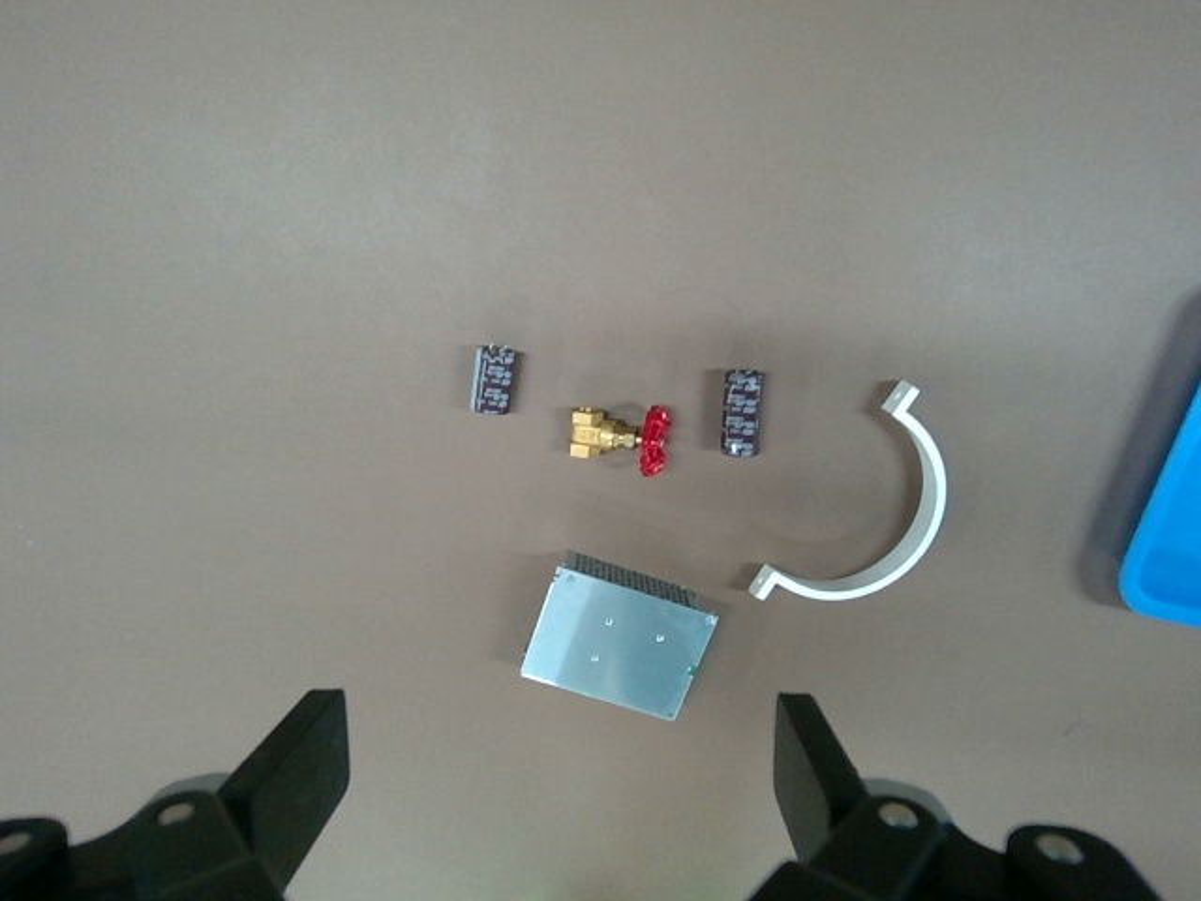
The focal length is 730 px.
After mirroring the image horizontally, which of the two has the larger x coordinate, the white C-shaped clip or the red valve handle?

the red valve handle

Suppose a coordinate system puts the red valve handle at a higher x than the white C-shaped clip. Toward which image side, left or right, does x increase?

left

